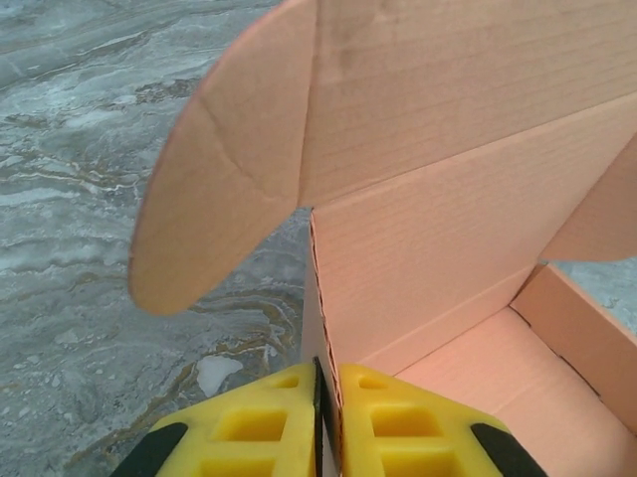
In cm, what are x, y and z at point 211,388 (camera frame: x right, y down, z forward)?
(-5.3, 7.1, 18.5)

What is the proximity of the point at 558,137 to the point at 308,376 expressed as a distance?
9.4cm

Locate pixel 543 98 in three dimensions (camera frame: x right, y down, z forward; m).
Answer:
(0.052, -0.033, 0.090)

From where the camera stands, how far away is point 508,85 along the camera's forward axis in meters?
0.08

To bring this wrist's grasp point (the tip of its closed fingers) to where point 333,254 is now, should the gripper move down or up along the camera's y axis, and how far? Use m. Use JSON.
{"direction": "up", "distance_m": 0.031}

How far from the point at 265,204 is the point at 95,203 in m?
0.22

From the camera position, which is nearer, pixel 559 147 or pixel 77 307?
pixel 559 147

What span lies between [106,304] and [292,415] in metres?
0.18

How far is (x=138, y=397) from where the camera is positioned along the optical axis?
0.588 feet

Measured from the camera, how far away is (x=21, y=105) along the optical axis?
11.37 inches

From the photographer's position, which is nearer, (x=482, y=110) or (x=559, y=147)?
(x=482, y=110)

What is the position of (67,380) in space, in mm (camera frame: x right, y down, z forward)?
(-119, 66, 180)

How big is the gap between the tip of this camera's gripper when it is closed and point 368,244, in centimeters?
3.5

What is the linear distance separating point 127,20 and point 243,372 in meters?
0.37

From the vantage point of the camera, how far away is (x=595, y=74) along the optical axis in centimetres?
9.5

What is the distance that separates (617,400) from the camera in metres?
0.19

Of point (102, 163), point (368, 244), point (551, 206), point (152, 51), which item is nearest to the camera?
point (368, 244)

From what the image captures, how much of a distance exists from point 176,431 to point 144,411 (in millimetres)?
138

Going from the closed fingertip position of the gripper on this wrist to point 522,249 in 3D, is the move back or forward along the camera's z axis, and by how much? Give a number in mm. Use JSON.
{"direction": "forward", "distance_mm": 73}

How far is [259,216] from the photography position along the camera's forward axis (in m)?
0.07

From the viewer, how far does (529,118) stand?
0.09 meters

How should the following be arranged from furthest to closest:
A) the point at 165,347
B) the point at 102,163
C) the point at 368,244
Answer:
the point at 102,163, the point at 165,347, the point at 368,244

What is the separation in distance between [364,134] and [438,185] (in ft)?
0.11

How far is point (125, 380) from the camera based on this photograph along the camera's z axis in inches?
7.20

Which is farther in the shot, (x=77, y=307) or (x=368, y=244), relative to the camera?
(x=77, y=307)

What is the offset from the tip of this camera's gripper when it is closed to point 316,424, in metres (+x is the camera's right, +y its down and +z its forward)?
(-0.003, -0.004, -0.027)

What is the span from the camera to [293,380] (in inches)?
3.16
